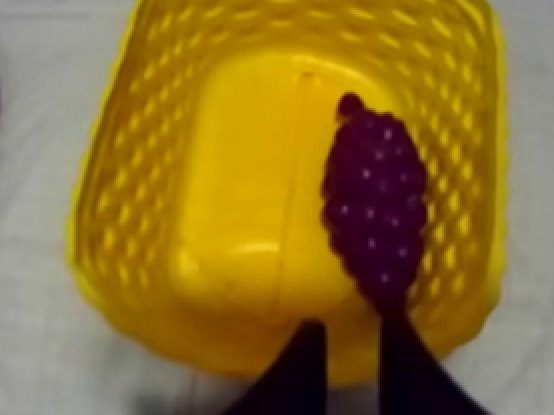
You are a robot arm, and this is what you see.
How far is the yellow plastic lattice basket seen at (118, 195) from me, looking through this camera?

About 0.252 m

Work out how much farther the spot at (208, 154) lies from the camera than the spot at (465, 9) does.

About 0.066 m

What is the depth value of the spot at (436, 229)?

About 0.280 m

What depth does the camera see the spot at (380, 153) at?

About 0.281 m

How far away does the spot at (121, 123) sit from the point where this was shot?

About 0.252 m

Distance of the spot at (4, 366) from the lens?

About 0.296 m

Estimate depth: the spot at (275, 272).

About 0.314 m

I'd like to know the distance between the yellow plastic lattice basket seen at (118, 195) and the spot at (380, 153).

About 0.131 m

